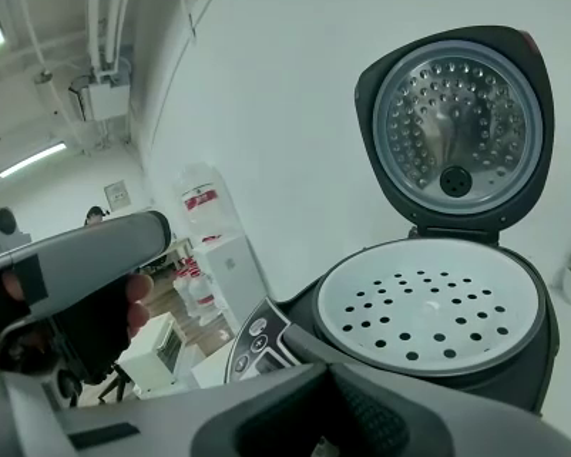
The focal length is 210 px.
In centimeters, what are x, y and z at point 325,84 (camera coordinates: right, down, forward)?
(10.5, -44.2, 59.6)

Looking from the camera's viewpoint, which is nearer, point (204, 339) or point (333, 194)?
point (333, 194)

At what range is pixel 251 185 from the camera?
1135 mm

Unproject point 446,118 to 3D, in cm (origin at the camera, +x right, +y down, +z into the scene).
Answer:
(20.3, -15.3, 22.2)

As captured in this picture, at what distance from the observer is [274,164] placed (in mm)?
925

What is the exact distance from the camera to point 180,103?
157.4 cm

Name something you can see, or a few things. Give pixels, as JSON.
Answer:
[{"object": "perforated tray", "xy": [427, 306]}]

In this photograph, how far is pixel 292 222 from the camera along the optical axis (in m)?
0.97

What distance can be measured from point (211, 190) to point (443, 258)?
1320mm

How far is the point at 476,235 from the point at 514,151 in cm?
12.8

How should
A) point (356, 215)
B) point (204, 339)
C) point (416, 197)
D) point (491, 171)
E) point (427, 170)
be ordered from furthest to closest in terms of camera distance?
point (204, 339), point (356, 215), point (416, 197), point (427, 170), point (491, 171)

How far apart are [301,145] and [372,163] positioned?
485 mm

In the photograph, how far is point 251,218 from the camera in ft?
4.18

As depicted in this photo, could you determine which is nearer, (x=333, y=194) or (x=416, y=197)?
(x=416, y=197)

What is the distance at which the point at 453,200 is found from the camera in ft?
0.83

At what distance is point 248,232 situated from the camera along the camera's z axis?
4.518 feet

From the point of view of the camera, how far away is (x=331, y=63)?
0.55 m

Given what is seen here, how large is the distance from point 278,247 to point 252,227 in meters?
0.24
